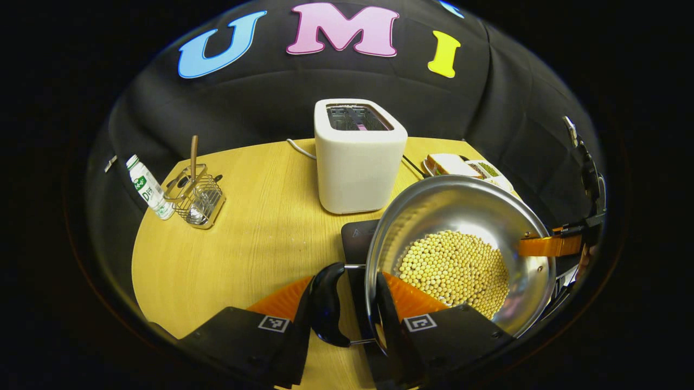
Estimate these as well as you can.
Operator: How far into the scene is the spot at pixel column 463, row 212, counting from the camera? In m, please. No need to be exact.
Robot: around 0.21 m
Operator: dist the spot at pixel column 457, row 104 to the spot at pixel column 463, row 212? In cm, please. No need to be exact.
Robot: around 76 cm
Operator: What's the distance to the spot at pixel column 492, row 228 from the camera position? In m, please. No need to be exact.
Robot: around 0.20 m
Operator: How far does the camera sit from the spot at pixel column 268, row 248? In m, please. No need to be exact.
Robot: around 0.26 m
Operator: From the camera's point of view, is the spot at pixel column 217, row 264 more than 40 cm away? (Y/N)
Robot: N
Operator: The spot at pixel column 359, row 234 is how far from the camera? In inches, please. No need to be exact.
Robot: around 9 in
